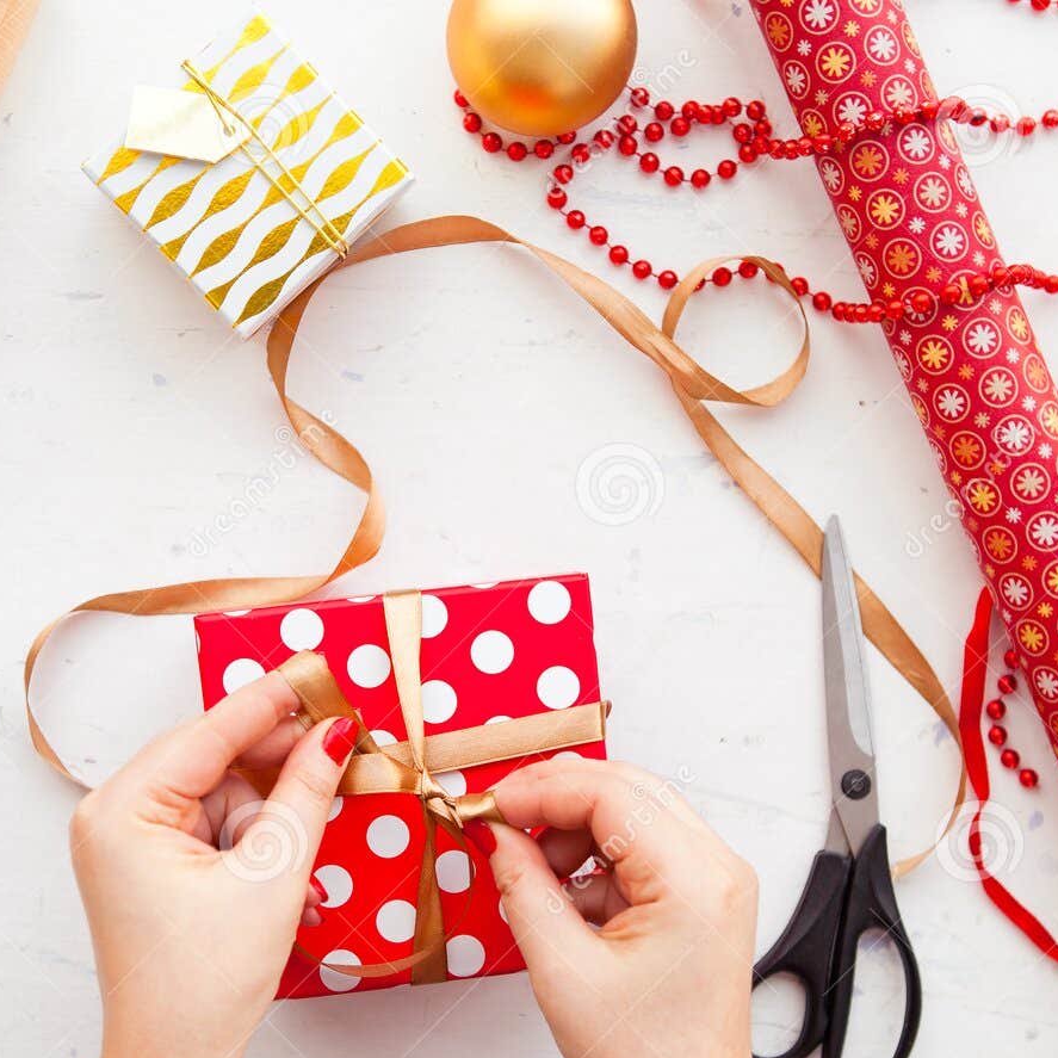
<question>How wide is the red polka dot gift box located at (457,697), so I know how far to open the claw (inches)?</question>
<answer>Roughly 5.5 inches.</answer>
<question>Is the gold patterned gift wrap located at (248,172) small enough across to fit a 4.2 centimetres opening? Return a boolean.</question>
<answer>False</answer>
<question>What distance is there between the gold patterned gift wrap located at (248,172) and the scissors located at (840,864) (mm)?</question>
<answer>I'd say 330 millimetres.</answer>
